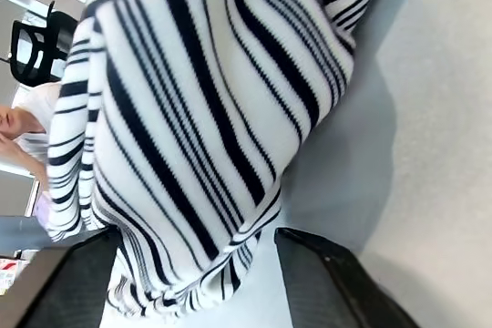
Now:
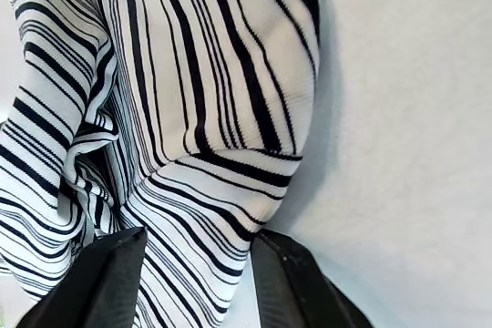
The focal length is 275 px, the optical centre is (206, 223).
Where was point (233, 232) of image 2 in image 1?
moved
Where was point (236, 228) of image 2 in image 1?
moved
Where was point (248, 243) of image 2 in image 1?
moved
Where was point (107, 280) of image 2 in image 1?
on the gripper
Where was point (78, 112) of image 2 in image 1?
moved
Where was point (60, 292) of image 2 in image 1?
on the gripper
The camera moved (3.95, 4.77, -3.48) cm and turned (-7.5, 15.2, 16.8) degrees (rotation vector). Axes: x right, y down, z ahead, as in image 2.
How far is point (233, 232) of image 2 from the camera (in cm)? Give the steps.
In image 1: it moved, so can't triangulate
Estimated depth ≈ 9.4 cm
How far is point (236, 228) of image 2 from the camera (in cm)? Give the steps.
In image 1: it moved, so can't triangulate
Estimated depth ≈ 9.3 cm
